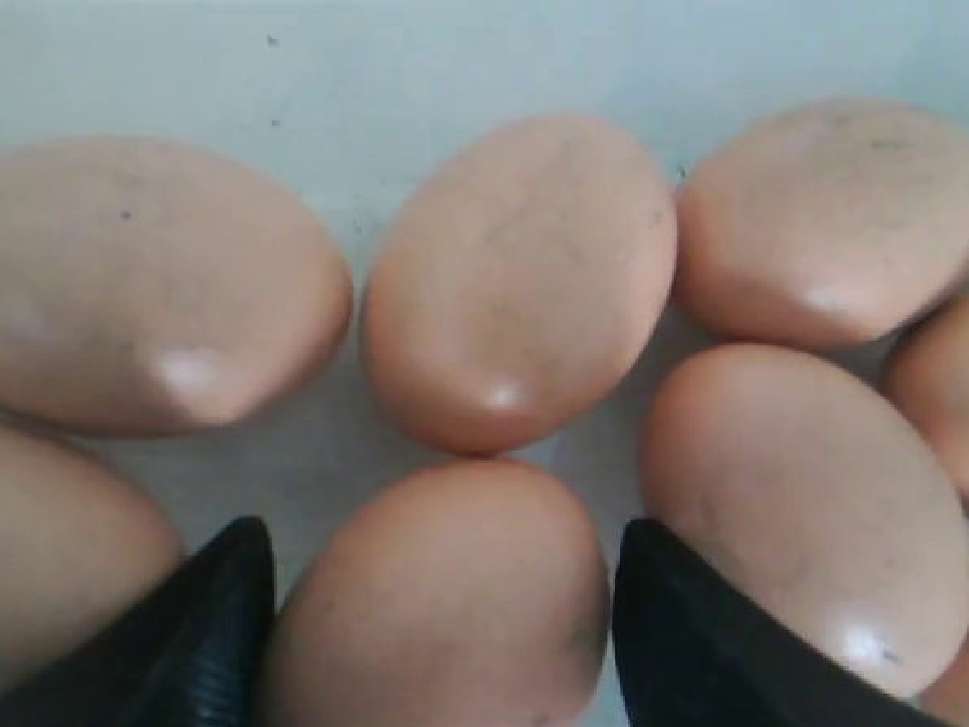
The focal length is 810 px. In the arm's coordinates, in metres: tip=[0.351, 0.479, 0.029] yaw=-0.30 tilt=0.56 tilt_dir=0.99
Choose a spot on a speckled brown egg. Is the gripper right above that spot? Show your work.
Speckled brown egg: pixel (828, 222)
Spot straight below the gripper: (449, 575)
Gap right in the image ≈ 0.050 m
Gap up in the image ≈ 0.051 m
Image right, in the arm's axes = (cos(yaw), sin(yaw)) = (cos(-0.30), sin(-0.30)) = (0.955, -0.296)
Image up, in the arm's axes = (-sin(yaw), cos(yaw)) = (0.296, 0.955)
Move = gap right × image right + gap up × image up = 0.050 × (0.955, -0.296) + 0.051 × (0.296, 0.955) = (0.063, 0.034) m
Target = tip + move = (0.351, 0.479) + (0.063, 0.034) = (0.414, 0.513) m
Length of the move = √(0.063² + 0.034²) = 0.072 m
Lined up (within 0.02 m)? 0.072 ≥ 0.02, so no
